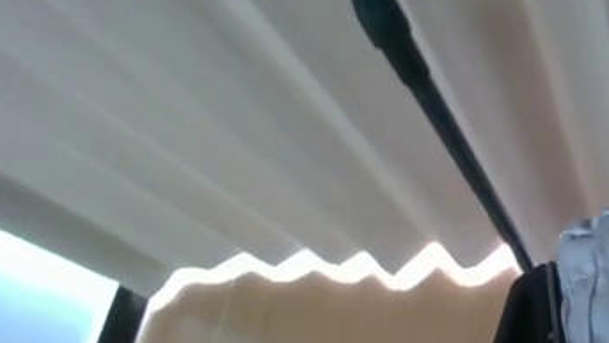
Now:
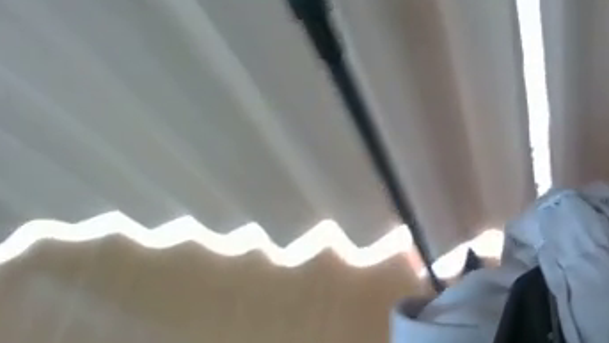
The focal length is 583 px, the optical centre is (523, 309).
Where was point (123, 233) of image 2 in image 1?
[255, 271]
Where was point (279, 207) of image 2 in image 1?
[387, 233]
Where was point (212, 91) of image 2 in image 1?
[315, 130]
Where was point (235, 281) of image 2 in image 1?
[354, 308]
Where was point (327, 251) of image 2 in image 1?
[437, 272]
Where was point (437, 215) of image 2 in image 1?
[541, 229]
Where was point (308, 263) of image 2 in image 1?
[419, 286]
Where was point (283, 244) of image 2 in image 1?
[393, 270]
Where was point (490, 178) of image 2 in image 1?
[595, 184]
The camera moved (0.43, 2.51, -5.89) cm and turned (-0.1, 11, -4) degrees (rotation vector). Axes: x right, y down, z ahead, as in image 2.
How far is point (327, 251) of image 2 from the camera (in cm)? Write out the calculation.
Same point in image 1: (437, 272)
Lens distortion: small
With the camera's turn undone = (437, 272) rotated by (0.1, -11, 4) degrees = (321, 259)
Parallax in y = 259 - 251 = 8 px, too small to triangulate
Estimated depth ~ 134.8 cm
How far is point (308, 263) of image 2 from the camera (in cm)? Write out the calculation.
Same point in image 1: (419, 286)
Lens distortion: small
With the camera's turn undone = (419, 286) rotated by (0.1, -11, 4) degrees = (300, 272)
Parallax in y = 272 - 263 = 9 px, too small to triangulate
Estimated depth ~ 134.2 cm
